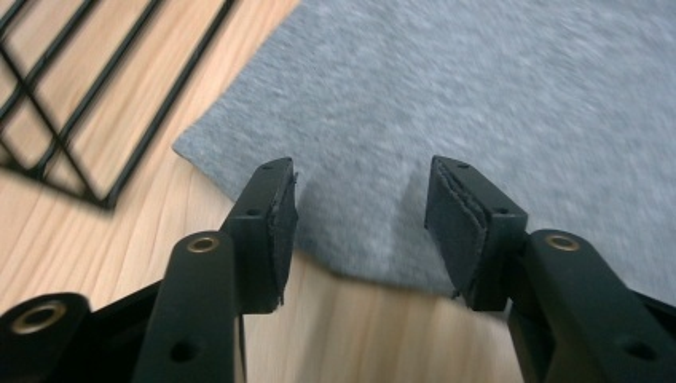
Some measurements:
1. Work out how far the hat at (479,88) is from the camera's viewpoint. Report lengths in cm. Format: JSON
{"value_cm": 12.5}
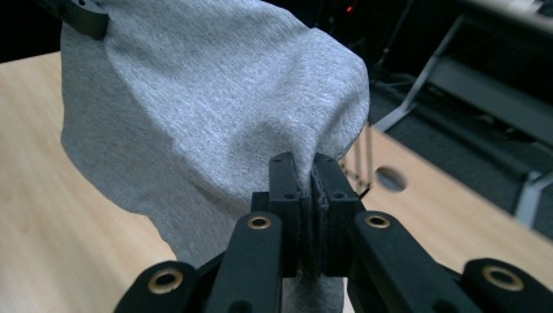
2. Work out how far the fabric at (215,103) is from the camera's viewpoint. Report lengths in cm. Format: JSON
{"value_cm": 15.9}
